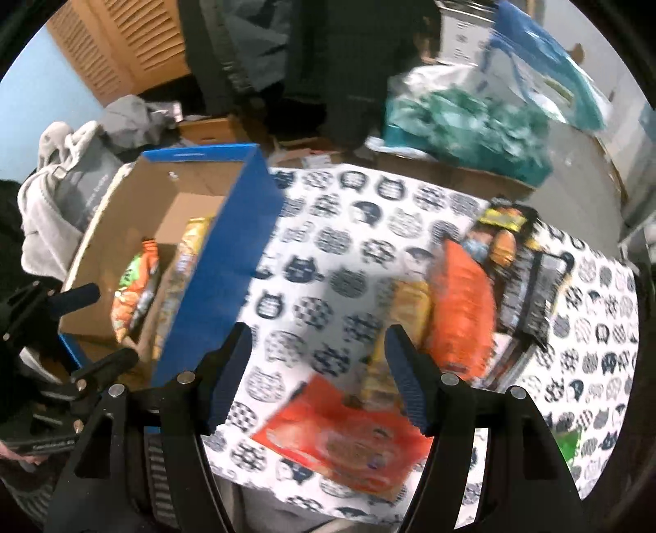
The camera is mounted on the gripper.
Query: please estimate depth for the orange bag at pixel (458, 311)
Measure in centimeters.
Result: 19 centimeters
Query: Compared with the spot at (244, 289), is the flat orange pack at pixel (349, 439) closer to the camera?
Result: yes
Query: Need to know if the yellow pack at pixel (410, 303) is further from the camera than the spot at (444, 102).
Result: no
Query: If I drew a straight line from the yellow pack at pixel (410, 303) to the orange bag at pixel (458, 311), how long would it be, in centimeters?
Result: 6 centimeters
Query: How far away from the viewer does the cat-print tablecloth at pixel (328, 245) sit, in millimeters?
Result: 289 millimeters
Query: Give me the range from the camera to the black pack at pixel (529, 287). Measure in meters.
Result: 0.20 meters
